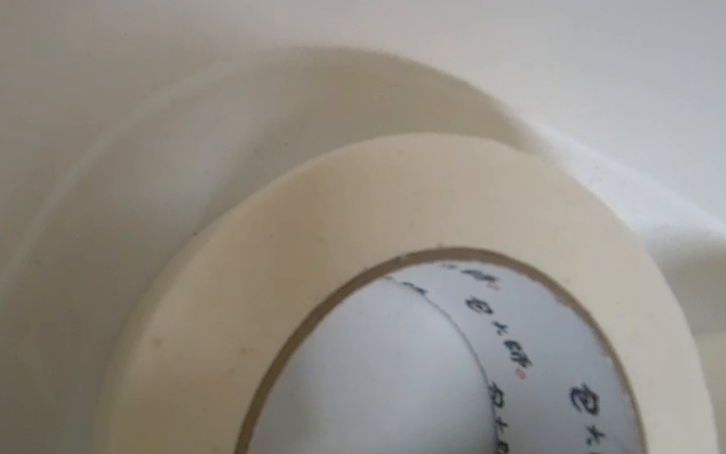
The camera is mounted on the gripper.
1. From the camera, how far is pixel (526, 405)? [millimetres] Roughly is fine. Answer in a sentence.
The camera depth at pixel (526, 405) is 132 millimetres.
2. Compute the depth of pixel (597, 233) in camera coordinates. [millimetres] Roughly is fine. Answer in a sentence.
In this image, the depth of pixel (597, 233) is roughly 113 millimetres.
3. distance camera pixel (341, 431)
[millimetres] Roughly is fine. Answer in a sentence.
In camera coordinates, pixel (341, 431) has a depth of 121 millimetres.
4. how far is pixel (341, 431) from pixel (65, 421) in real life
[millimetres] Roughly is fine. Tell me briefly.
Straight-line distance, pixel (65, 421) to pixel (341, 431): 59 millimetres.
